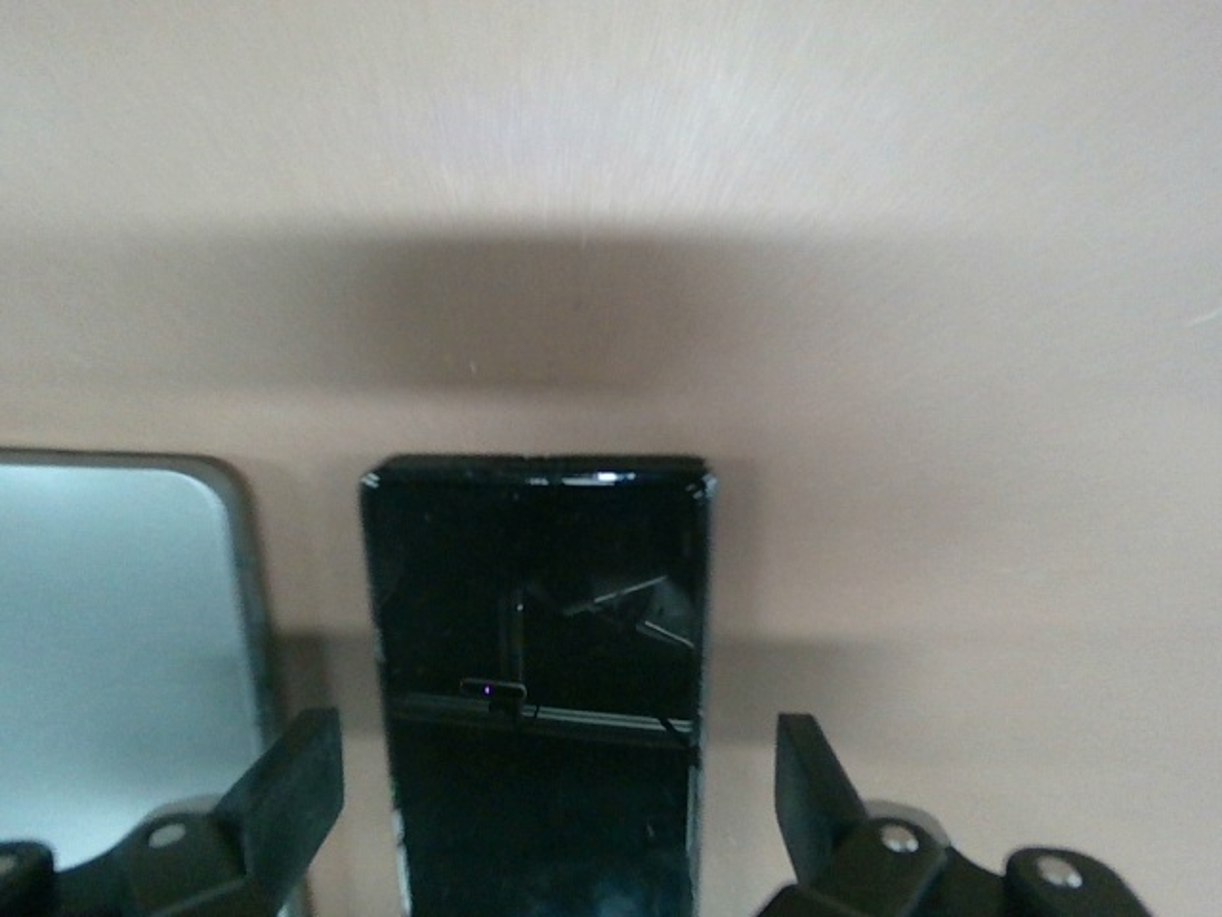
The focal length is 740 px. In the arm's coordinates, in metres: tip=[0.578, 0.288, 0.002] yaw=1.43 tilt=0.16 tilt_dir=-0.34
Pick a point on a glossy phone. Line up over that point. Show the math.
Glossy phone: at (543, 661)
Going straight down, the gripper lands at: (567, 730)
Gap right in the image ≈ -0.004 m
Gap up in the image ≈ 0.021 m
Image right, in the arm's axes = (cos(yaw), sin(yaw)) = (cos(1.43), sin(1.43)) = (0.140, 0.990)
Image up, in the arm's axes = (-sin(yaw), cos(yaw)) = (-0.990, 0.140)
Move = gap right × image right + gap up × image up = -0.004 × (0.140, 0.990) + 0.021 × (-0.990, 0.140) = (-0.021, -0.001) m
Target = tip + move = (0.578, 0.288) + (-0.021, -0.001) = (0.557, 0.287) m
Distance to move = √((-0.021)² + (-0.001)²) = 0.021 m
Lined up before the move (within 0.02 m)? 0.021 ≥ 0.02, so no
